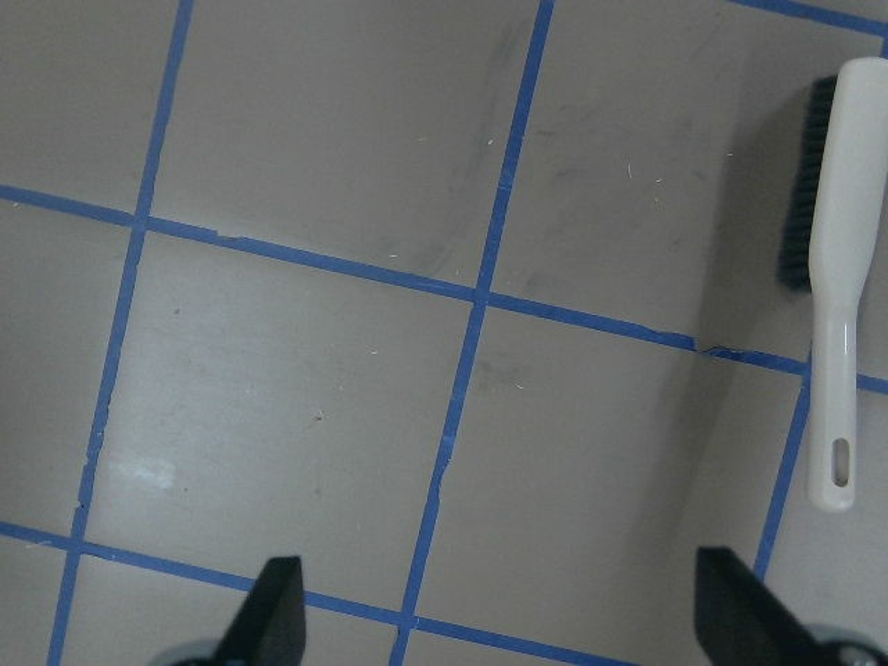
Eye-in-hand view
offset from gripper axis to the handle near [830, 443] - Right: 0.21m, down: 0.03m.
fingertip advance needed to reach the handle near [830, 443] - 0.21m.
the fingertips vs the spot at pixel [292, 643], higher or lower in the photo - Higher.
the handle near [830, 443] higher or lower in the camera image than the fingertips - Higher.
